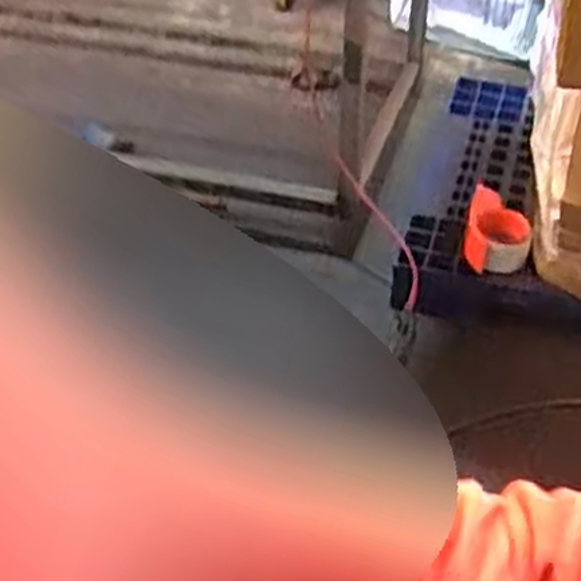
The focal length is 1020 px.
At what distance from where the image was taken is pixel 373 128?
6.771ft

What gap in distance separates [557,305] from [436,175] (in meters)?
0.581

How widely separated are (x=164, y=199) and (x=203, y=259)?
13.5cm

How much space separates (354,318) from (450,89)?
57.5 centimetres

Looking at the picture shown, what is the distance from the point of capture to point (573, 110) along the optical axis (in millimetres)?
1300

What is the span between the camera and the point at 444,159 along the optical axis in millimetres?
1987

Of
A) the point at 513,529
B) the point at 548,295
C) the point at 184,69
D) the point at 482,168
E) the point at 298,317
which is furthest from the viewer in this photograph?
the point at 184,69

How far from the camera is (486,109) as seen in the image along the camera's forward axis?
193.8 centimetres

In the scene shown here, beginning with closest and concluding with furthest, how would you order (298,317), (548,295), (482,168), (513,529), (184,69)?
1. (513,529)
2. (548,295)
3. (298,317)
4. (482,168)
5. (184,69)

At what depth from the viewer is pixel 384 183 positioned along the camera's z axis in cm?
205.1

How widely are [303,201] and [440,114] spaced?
500mm

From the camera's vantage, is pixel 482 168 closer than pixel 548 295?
No

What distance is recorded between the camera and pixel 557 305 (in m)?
1.485

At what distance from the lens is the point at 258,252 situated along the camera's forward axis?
1725 mm

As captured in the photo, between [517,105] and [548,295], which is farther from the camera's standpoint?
[517,105]

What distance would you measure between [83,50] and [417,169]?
0.826 m

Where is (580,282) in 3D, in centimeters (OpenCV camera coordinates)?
(42.3, -1.2, 146.8)

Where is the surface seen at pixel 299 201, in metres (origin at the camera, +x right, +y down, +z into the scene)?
(0.016, -0.143, 1.634)

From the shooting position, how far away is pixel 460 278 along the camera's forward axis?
5.054 ft

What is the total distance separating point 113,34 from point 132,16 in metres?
0.100

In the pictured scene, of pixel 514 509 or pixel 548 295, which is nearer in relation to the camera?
pixel 514 509

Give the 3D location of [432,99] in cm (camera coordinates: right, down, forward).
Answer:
(27.9, -37.5, 198.5)

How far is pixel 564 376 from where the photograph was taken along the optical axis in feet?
5.076
